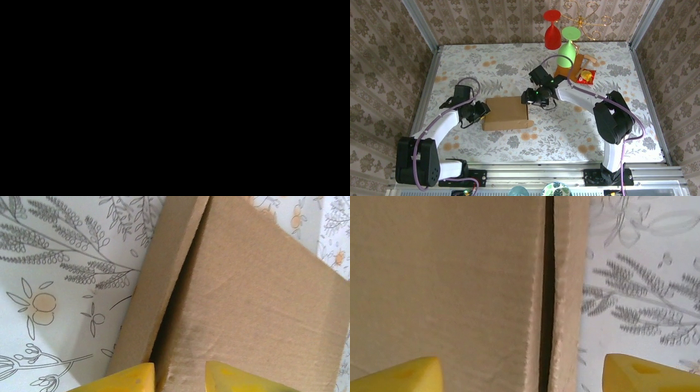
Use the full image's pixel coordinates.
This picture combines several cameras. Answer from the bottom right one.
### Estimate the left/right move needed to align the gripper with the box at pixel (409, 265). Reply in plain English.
Roughly 50 millimeters left.

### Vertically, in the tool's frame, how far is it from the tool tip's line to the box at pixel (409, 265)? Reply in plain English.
Approximately 3 millimeters up.

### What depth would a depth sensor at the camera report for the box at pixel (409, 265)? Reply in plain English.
I'd estimate 146 millimeters.

